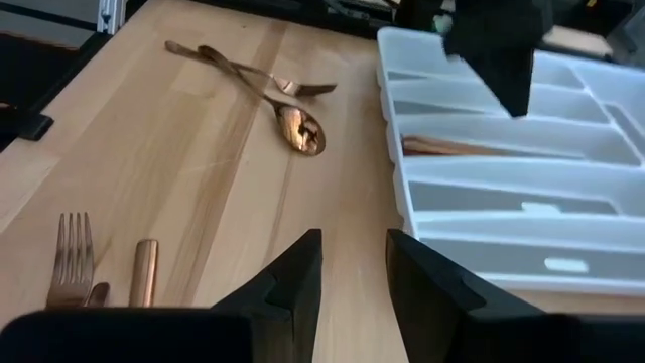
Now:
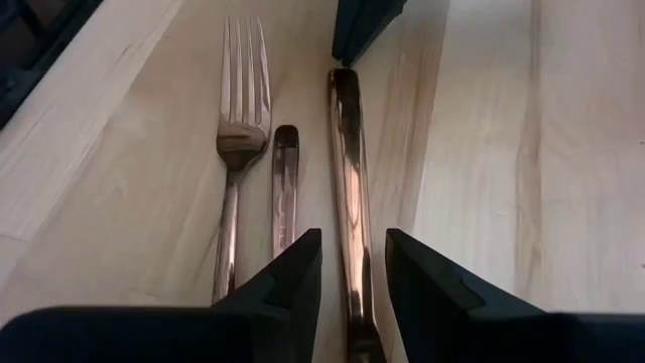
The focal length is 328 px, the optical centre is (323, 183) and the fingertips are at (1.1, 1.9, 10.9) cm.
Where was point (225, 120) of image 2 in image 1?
[57, 282]
